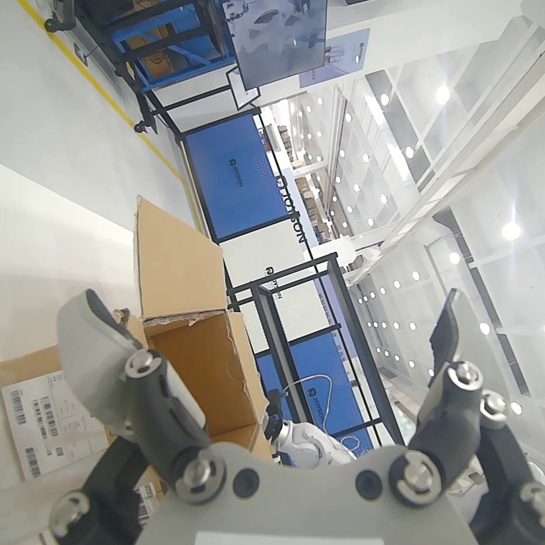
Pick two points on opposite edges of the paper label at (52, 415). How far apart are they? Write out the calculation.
Actual size ≈ 8.6 cm
Opposite edges: (41, 375), (67, 464)
Size in the image = sqrt((67 - 41)^2 + (464 - 375)^2) = 93 px
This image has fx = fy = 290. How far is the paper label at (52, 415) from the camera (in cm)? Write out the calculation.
Depth = focal length * actual size / size in the image = 290 * 8.6 / 93 = 26.8 cm
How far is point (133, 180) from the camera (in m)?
2.150
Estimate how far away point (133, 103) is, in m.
2.577
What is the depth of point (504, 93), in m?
3.898
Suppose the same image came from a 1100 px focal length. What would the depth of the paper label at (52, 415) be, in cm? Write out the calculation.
Depth = focal length * actual size / size in the image = 1100 * 8.6 / 93 = 101.7 cm
